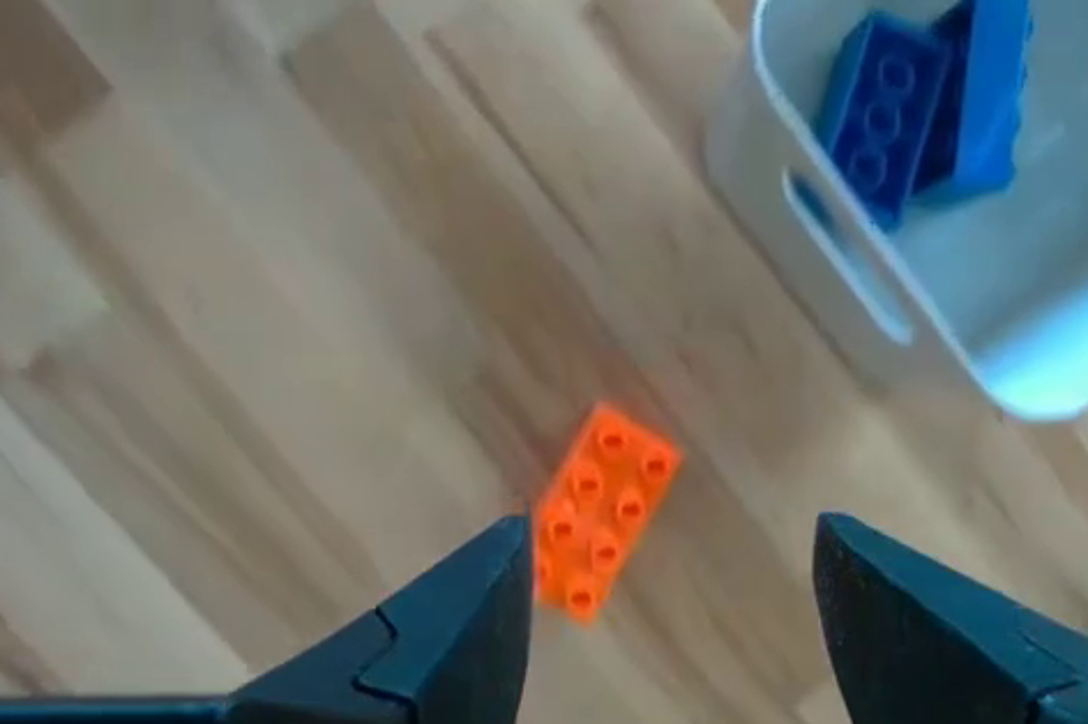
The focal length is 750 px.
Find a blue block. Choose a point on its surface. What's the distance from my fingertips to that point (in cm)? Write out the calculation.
Where the fingertips would meet: pixel (683, 545), depth ~ 10.9 cm
Blue block: pixel (881, 100), depth ~ 24.9 cm
Ahead = object depth - fingertip depth = 24.9 - 10.9 = 14.0 cm
Right of the fingertips ~ 8.0 cm
Down from the fingertips ~ -12.5 cm
Total distance = sqrt(ahead**2 + right**2 + down**2) = sqrt(14.0**2 + 8.0**2 + (-12.5)**2) = 20.4 cm
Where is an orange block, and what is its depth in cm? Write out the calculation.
Pixel: (600, 503)
Opposite edges: (544, 602), (642, 427)
Size in the image = sqrt((642 - 544)**2 + (602 - 427)**2) = 201 px
Actual size ~ 6.4 cm
Distance = focal length * actual size / size in the image = 750 * 6.4 / 201 = 23.9 cm
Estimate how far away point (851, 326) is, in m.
0.253
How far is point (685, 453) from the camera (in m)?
0.269
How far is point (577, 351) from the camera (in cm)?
26.1
